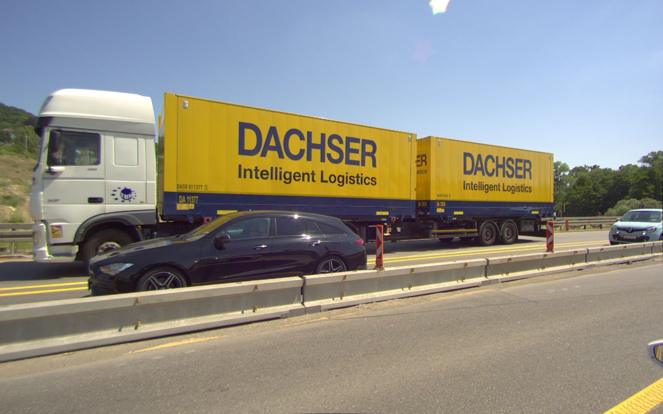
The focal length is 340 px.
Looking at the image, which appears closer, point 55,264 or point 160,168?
point 160,168

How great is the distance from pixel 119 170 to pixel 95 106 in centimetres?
137

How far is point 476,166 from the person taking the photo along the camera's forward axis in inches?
527

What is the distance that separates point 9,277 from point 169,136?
13.5 ft

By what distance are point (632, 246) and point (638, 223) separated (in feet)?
15.8

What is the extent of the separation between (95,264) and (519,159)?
51.0ft

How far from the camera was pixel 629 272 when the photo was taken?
8043 mm

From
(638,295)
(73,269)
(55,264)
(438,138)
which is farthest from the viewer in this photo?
(438,138)

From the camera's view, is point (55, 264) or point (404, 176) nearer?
point (55, 264)

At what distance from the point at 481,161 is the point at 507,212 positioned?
263cm

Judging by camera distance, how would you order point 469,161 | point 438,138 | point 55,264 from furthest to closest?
point 469,161, point 438,138, point 55,264

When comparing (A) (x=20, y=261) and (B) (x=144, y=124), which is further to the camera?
(A) (x=20, y=261)

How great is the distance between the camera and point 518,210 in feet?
50.9

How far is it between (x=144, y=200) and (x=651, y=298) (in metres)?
9.88

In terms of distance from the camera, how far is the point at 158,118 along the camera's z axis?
7719mm

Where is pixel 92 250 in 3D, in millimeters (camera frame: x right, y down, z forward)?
(-5214, 853, 7320)

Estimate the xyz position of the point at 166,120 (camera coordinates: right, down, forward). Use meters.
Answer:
(-3.85, -1.96, 7.82)

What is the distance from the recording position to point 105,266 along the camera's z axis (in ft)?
26.4

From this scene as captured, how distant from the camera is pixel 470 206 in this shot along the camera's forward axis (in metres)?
13.2

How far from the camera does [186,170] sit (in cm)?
804

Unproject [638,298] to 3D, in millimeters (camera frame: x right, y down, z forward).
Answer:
(5133, 1441, 5737)

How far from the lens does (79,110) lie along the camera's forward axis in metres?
7.09

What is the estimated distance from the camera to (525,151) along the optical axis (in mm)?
14945
